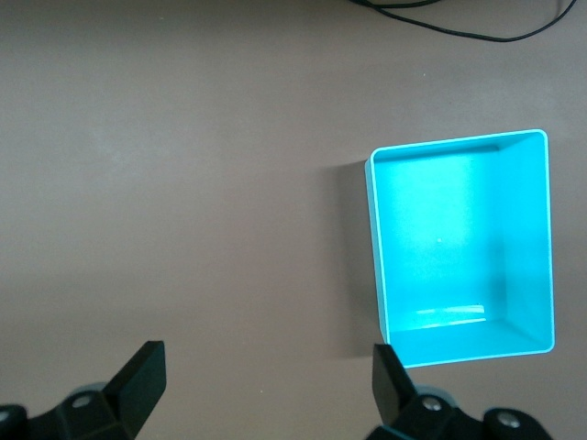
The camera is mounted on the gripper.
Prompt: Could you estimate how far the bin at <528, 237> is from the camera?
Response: The z-distance from the camera to the bin at <528, 237> is 54.8 cm.

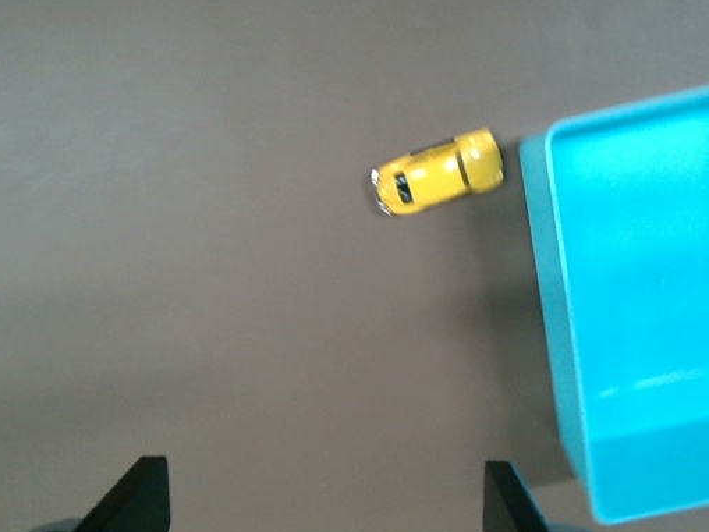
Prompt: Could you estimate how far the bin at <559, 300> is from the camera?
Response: The z-distance from the camera to the bin at <559, 300> is 41.7 cm.

